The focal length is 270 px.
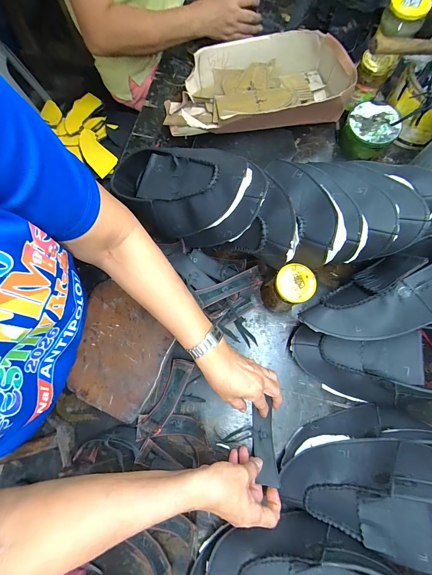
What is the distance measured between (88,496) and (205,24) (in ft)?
2.83

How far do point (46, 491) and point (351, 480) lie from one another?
369mm

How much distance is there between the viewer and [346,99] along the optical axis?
505mm

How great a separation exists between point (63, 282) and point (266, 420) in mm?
370

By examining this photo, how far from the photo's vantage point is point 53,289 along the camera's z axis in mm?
246

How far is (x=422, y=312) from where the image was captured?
14.51 inches

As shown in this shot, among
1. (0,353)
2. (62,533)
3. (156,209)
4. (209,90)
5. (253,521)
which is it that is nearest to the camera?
(0,353)

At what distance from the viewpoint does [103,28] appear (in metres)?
0.59

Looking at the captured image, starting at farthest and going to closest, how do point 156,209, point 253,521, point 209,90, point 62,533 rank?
point 209,90
point 156,209
point 253,521
point 62,533

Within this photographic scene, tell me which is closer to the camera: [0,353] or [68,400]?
[0,353]

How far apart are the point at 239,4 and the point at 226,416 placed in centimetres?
84.6

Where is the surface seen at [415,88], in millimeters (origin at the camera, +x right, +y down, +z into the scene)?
(347, -346, 462)

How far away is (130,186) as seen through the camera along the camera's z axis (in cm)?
52.6

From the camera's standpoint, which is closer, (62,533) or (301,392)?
(62,533)

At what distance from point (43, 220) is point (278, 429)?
44.0 cm

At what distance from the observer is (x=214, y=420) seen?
1.450 ft

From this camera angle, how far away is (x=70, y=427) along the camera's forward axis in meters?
0.43

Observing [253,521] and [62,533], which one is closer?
[62,533]

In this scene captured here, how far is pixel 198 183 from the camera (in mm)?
393

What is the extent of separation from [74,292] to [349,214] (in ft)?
1.17

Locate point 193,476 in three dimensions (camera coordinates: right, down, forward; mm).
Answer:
(-29, 238, 335)

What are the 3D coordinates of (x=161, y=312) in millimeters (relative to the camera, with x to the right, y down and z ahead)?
(-73, 34, 354)

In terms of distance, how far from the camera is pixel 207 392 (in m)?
0.46
